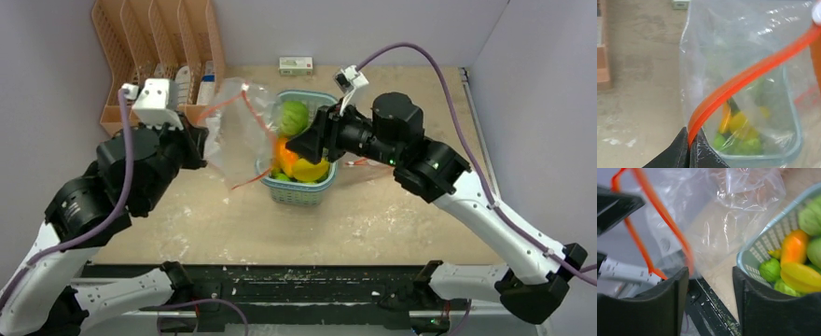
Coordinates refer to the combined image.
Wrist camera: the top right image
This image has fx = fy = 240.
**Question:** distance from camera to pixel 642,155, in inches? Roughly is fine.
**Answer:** Approximately 20 in

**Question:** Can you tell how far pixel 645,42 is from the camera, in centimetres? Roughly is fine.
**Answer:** Approximately 66 cm

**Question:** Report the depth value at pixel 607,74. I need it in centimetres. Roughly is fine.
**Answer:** Approximately 53 cm

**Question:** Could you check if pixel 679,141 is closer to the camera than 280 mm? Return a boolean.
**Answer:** True

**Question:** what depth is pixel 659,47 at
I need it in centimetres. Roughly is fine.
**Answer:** Approximately 66 cm

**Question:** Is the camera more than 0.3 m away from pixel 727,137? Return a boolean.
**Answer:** True

